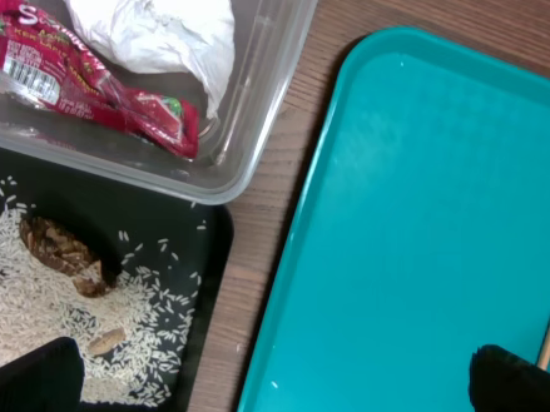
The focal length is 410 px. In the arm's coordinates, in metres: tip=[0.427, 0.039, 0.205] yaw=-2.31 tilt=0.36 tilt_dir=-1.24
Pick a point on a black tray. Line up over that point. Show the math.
Black tray: at (204, 246)
Spot straight below the gripper: (227, 223)
Offset right in the picture ≈ -0.016 m
Offset up in the picture ≈ -0.016 m
Picture right, in the arm's axes = (cos(yaw), sin(yaw)) = (cos(-2.31), sin(-2.31)) = (-0.674, -0.739)
Picture up, in the arm's axes = (-sin(yaw), cos(yaw)) = (0.739, -0.674)
Move = offset right · picture right + offset up · picture up = -0.016 · (-0.674, -0.739) + (-0.016) · (0.739, -0.674) = (-0.001, 0.023) m
Target = tip + move = (0.427, 0.039) + (-0.001, 0.023) = (0.426, 0.062) m
Length of the move = √((-0.001)² + 0.023²) = 0.023 m
Lined up to begin with (within 0.02 m)? 0.023 ≥ 0.02, so no
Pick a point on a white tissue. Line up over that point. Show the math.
White tissue: at (164, 26)
Spot straight below the gripper: (227, 223)
Offset right in the picture ≈ -0.037 m
Offset up in the picture ≈ 0.124 m
Picture right, in the arm's axes = (cos(yaw), sin(yaw)) = (cos(-2.31), sin(-2.31)) = (-0.674, -0.739)
Picture up, in the arm's axes = (-sin(yaw), cos(yaw)) = (0.739, -0.674)
Move = offset right · picture right + offset up · picture up = -0.037 · (-0.674, -0.739) + 0.124 · (0.739, -0.674) = (0.117, -0.056) m
Target = tip + move = (0.427, 0.039) + (0.117, -0.056) = (0.544, -0.017) m
Length of the move = √(0.117² + (-0.056)²) = 0.130 m
Lined up to begin with (within 0.02 m)? 0.130 ≥ 0.02, so no
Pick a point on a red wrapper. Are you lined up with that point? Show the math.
Red wrapper: at (90, 92)
Spot straight below the gripper: (227, 223)
Offset right in the picture ≈ -0.080 m
Offset up in the picture ≈ 0.084 m
Picture right, in the arm's axes = (cos(yaw), sin(yaw)) = (cos(-2.31), sin(-2.31)) = (-0.674, -0.739)
Picture up, in the arm's axes = (-sin(yaw), cos(yaw)) = (0.739, -0.674)
Move = offset right · picture right + offset up · picture up = -0.080 · (-0.674, -0.739) + 0.084 · (0.739, -0.674) = (0.116, 0.003) m
Target = tip + move = (0.427, 0.039) + (0.116, 0.003) = (0.543, 0.042) m
Length of the move = √(0.116² + 0.003²) = 0.116 m
Lined up (within 0.02 m)? 0.116 ≥ 0.02, so no
